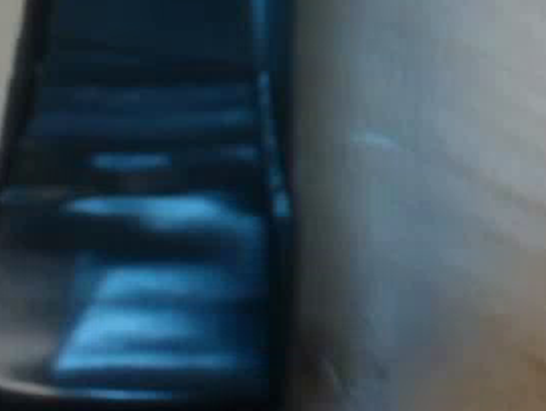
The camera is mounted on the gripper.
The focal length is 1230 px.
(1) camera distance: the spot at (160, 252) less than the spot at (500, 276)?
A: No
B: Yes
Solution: B
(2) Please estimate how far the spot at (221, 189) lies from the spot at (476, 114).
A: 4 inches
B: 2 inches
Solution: B
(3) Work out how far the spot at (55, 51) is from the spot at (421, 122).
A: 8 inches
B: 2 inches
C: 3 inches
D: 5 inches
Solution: B
